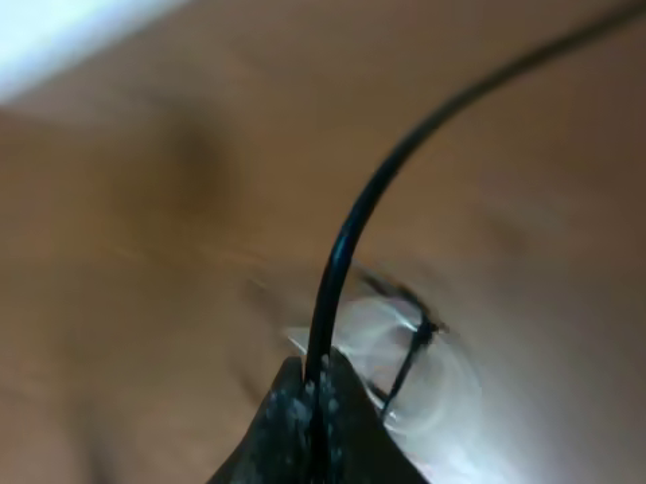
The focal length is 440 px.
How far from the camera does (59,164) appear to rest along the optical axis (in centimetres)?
67.8

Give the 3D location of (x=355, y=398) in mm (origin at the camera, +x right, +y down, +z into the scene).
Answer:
(5, 26, 72)

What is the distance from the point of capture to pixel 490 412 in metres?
0.32

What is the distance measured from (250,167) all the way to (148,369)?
292 mm

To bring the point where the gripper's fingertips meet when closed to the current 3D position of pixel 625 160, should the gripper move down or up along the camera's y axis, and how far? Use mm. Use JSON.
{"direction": "up", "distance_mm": 87}

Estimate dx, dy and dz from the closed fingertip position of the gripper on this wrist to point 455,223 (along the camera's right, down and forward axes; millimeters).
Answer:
(106, -48, 247)

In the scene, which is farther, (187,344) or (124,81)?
(124,81)

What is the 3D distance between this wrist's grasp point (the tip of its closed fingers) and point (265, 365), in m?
0.36

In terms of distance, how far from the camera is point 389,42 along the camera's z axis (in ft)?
1.23

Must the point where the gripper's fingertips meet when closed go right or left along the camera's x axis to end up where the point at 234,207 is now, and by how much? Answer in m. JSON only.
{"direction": "left", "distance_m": 0.091}

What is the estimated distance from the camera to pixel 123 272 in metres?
0.58

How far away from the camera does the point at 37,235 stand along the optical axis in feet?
2.35

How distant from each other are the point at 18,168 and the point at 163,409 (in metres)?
0.54

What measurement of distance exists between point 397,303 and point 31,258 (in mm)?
664

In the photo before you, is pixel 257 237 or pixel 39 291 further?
pixel 39 291

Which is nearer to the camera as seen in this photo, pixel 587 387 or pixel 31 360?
pixel 587 387

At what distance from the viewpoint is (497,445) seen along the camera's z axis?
32.1 cm

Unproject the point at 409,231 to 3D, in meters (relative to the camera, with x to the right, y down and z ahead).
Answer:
(0.071, -0.008, 0.362)

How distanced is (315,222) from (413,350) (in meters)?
0.14

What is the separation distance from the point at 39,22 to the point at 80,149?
192 mm

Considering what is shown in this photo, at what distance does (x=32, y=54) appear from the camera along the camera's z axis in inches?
27.87

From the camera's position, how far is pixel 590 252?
294mm

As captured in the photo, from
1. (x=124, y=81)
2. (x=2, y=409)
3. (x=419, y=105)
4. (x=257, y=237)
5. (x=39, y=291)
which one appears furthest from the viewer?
(x=2, y=409)

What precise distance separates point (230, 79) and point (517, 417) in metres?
0.42

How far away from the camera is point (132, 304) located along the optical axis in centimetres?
56.3

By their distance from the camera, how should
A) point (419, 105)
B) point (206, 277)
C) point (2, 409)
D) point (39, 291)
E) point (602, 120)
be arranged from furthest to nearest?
point (2, 409) → point (39, 291) → point (206, 277) → point (419, 105) → point (602, 120)

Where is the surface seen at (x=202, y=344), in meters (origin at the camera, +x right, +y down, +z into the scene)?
(-0.137, 0.117, 0.490)
